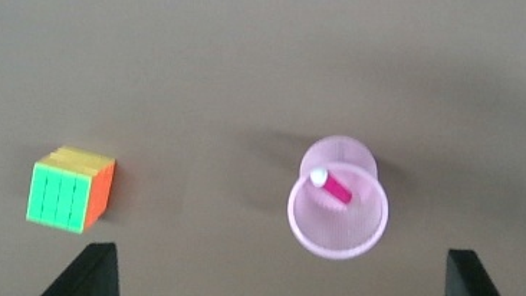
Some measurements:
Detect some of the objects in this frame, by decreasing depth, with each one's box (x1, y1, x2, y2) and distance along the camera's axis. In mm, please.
1. colorful puzzle cube: [26, 147, 115, 233]; 551 mm
2. pink plastic cup: [287, 137, 388, 260]; 545 mm
3. pink marker: [310, 168, 352, 205]; 477 mm

